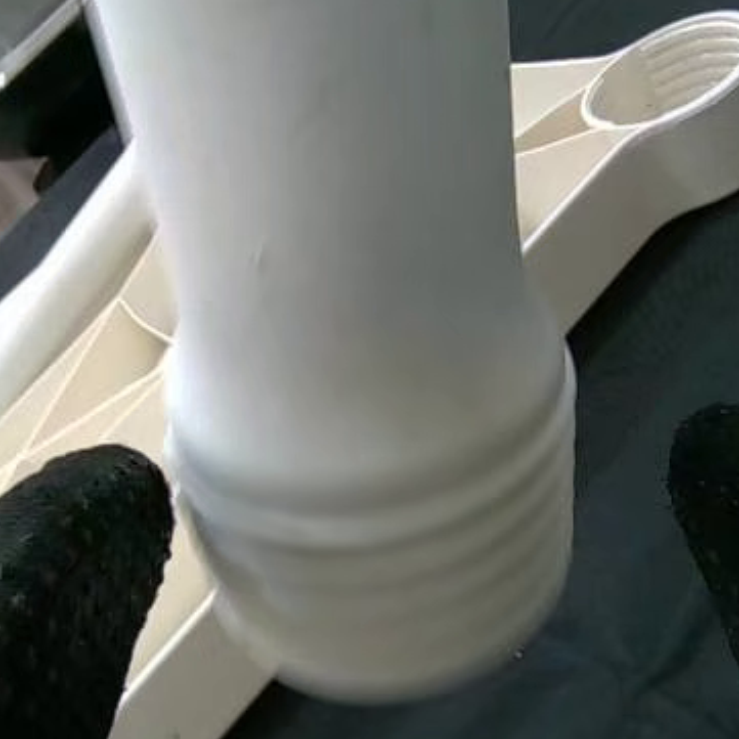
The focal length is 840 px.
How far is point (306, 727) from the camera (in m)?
0.195
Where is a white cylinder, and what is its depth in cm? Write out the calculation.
Location: (371, 377)
Edges: (178, 311), (520, 258)
Span in the image = √((520 − 178)² + (311 − 258)²) = 346 px
Actual span ≈ 3.2 cm
Depth = focal length × actual span ÷ span in the image = 840 × 3.2 ÷ 346 = 7.8 cm
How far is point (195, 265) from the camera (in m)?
0.074
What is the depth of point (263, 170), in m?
0.066
